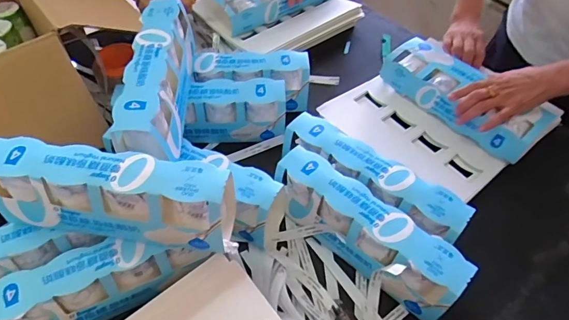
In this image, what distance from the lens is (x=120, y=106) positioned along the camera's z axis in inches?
18.82

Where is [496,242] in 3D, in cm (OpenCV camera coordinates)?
(30.2, 11.9, 59.7)

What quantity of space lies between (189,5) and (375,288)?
63.5 centimetres

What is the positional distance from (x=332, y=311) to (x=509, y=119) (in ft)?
1.303

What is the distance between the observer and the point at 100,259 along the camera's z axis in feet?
1.527

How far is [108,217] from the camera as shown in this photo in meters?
0.447

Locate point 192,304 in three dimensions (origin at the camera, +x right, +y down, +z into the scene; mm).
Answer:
(-103, 162, 453)

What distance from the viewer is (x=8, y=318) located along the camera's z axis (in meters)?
0.422

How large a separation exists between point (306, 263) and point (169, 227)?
0.709 ft

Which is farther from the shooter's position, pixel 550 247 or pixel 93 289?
pixel 550 247

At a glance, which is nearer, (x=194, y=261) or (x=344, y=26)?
(x=194, y=261)

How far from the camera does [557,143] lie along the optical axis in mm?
691

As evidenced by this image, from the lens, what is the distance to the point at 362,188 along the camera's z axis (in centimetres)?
53.8

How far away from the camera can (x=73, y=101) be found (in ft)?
1.988

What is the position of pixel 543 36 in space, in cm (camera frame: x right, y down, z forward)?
(43.8, -21.0, 71.8)

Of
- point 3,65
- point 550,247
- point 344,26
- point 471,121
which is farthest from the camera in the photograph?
point 344,26

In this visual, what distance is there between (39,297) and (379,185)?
16.73 inches

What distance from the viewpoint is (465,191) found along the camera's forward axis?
0.647 m

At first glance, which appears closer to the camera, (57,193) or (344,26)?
(57,193)

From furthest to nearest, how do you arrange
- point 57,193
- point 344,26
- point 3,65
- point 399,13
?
point 399,13
point 344,26
point 3,65
point 57,193

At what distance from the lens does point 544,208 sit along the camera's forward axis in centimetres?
63.8

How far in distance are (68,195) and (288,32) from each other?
581 mm

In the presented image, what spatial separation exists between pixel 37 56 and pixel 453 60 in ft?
2.161
